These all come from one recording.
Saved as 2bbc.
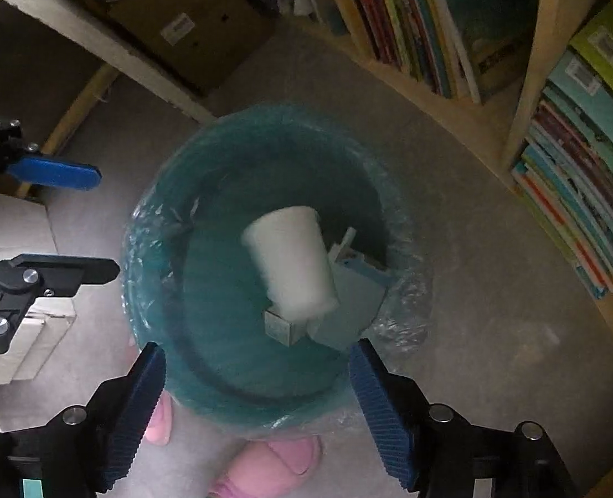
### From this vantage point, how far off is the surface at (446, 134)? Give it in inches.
18.1 inches

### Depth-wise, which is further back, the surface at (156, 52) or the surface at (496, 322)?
The surface at (156, 52)

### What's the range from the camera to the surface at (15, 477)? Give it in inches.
1.7 inches

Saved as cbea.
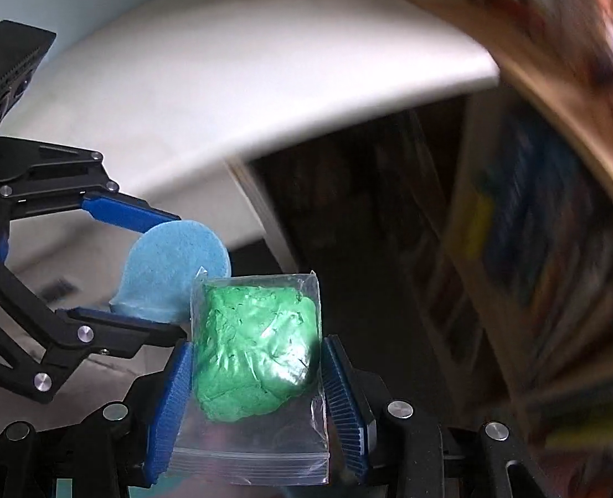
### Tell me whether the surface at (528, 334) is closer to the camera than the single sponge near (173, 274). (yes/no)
No

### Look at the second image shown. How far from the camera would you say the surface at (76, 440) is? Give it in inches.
2.1 inches

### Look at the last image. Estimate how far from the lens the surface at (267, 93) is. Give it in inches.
9.2 inches

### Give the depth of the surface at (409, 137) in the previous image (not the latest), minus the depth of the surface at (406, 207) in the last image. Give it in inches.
-11.4 inches

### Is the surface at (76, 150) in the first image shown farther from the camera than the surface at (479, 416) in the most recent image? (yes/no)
Yes

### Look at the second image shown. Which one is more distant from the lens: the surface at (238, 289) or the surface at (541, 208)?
The surface at (541, 208)

